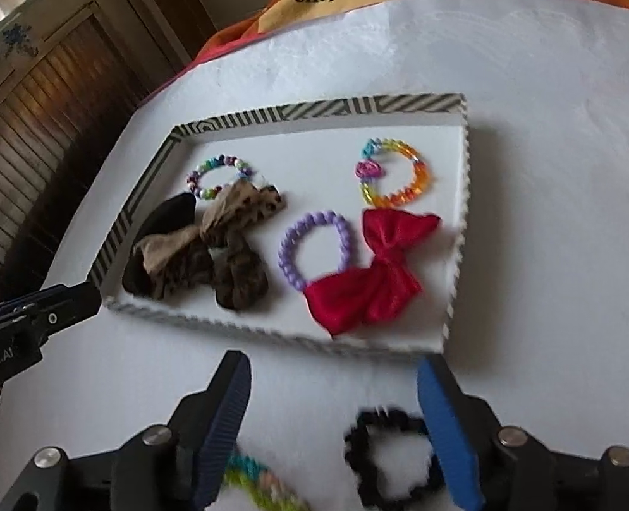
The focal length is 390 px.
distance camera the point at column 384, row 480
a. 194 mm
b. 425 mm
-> a. 194 mm
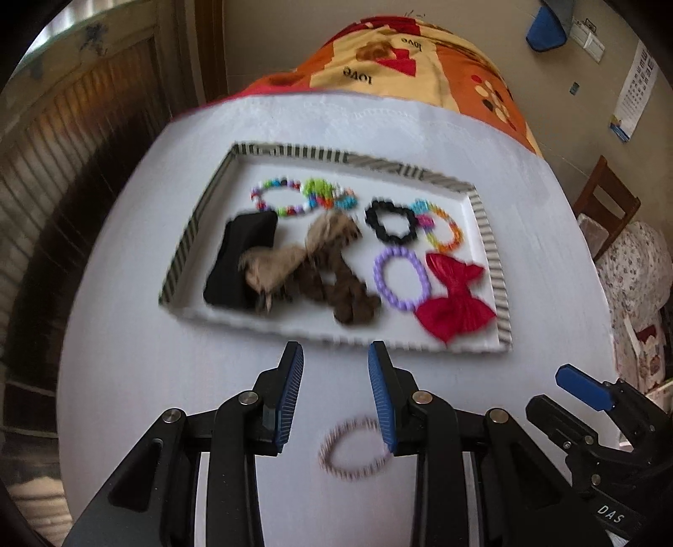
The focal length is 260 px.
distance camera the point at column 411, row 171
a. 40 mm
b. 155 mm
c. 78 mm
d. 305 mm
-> d. 305 mm
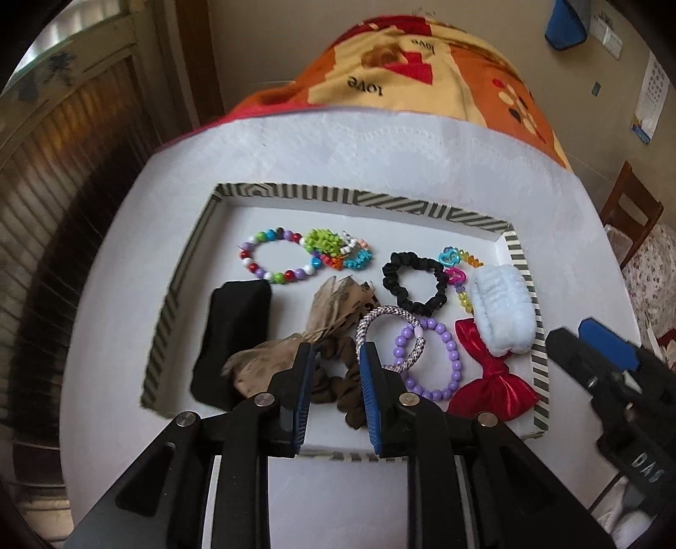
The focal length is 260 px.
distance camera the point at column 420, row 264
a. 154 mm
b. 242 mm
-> b. 242 mm
